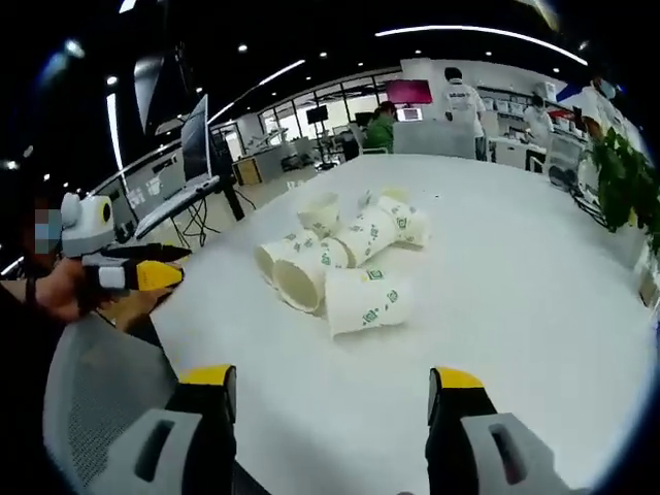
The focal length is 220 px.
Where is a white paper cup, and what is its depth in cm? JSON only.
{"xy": [320, 216], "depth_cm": 31.8}
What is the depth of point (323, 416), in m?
0.161
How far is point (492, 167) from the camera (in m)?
0.658
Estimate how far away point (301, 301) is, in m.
0.271
